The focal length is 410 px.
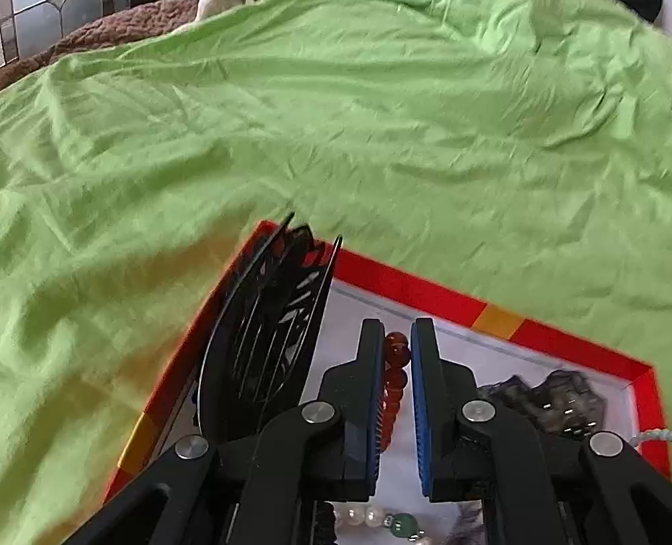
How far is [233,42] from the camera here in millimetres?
353

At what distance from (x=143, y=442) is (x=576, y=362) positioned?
236 millimetres

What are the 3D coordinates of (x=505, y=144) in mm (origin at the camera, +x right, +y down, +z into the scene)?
(160, -121, 353)

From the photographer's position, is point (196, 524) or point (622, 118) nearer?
point (196, 524)

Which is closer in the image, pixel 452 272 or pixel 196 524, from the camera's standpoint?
pixel 196 524

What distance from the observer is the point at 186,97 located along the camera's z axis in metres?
0.298

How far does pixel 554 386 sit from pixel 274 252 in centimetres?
13.7

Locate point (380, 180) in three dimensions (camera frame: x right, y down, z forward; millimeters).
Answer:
(31, -64, 279)

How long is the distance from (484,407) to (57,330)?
0.596ft

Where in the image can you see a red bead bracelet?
(394,366)

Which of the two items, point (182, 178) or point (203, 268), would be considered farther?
point (182, 178)

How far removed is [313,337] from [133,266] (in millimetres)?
100

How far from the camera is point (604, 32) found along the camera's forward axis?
0.376 meters

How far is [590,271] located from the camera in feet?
0.929

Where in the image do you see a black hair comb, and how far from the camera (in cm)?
(262, 332), 16.1 cm

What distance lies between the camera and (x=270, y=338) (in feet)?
0.534

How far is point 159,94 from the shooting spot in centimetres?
28.7

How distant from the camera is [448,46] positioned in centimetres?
37.6

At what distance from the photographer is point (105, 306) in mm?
178
